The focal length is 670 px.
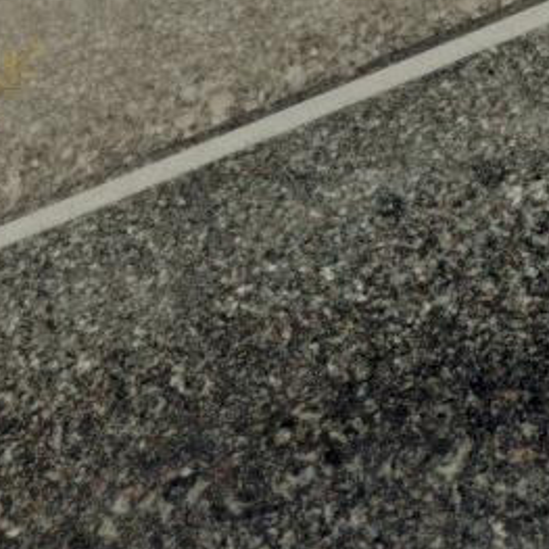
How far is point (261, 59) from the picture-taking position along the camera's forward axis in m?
4.36

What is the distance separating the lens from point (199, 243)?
3.80m

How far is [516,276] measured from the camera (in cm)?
310

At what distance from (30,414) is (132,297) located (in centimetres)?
74

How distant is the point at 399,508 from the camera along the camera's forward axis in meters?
2.95

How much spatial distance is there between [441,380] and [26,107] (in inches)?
138

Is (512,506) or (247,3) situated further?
(247,3)

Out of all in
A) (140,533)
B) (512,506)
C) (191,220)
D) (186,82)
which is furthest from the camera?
(186,82)

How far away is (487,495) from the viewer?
2.84 metres

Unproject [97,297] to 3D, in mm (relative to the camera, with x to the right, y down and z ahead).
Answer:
(-939, 91, 3898)

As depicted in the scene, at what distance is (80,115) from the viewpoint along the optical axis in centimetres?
469

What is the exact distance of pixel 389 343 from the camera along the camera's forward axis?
3215 mm

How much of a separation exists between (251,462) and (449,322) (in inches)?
43.5

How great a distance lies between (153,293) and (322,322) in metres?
0.98

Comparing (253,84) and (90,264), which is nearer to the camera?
(90,264)

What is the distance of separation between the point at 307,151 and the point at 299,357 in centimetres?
119

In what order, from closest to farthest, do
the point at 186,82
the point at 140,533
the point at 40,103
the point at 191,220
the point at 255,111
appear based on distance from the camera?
1. the point at 140,533
2. the point at 191,220
3. the point at 255,111
4. the point at 186,82
5. the point at 40,103

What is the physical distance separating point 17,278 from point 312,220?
1763 mm

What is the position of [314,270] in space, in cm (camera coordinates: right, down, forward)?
(22, -4, 349)

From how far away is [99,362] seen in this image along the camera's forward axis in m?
3.73

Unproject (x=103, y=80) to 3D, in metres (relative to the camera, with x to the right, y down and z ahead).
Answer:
(-1.18, -1.38, 4.75)

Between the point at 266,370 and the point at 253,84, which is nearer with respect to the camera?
the point at 266,370

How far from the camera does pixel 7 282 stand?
13.6 feet
